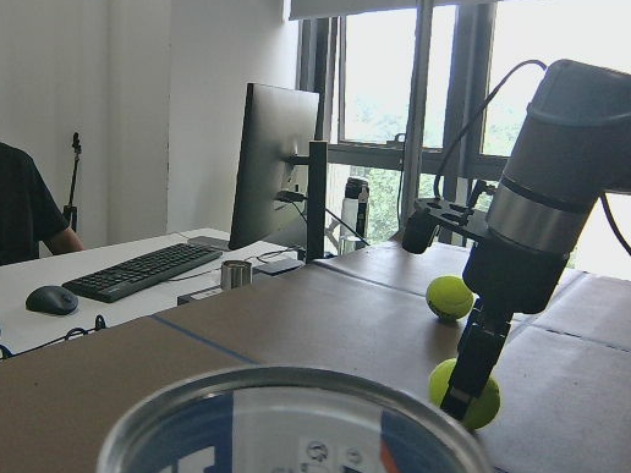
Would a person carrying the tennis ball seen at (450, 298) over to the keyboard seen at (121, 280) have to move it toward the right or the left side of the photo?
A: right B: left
B
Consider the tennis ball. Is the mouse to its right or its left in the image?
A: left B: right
A
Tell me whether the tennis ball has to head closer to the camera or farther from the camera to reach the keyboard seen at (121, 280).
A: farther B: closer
A
